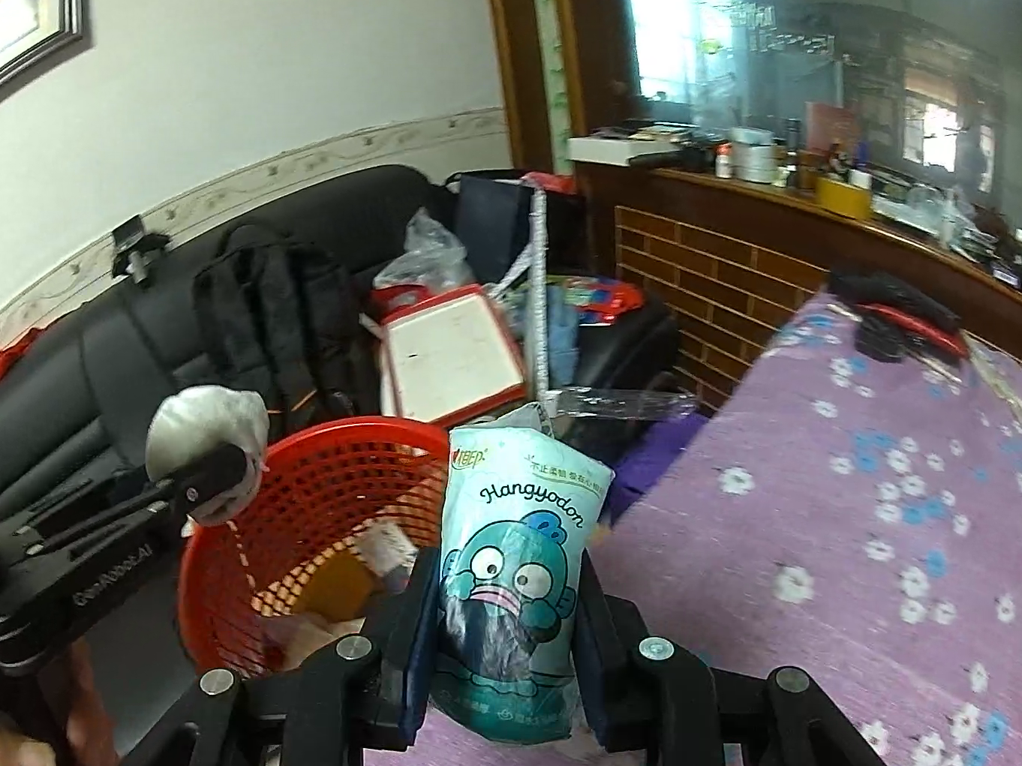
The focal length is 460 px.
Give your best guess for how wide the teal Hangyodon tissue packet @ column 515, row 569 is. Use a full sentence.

Edge to edge, the teal Hangyodon tissue packet @ column 515, row 569 spans 0.031 m.

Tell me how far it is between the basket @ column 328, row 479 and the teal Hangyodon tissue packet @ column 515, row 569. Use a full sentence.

Measured point to point, the basket @ column 328, row 479 and the teal Hangyodon tissue packet @ column 515, row 569 are 0.263 m apart.

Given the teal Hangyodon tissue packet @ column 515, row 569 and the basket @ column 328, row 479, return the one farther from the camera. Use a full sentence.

Out of the teal Hangyodon tissue packet @ column 515, row 569 and the basket @ column 328, row 479, the one further from the camera is the basket.

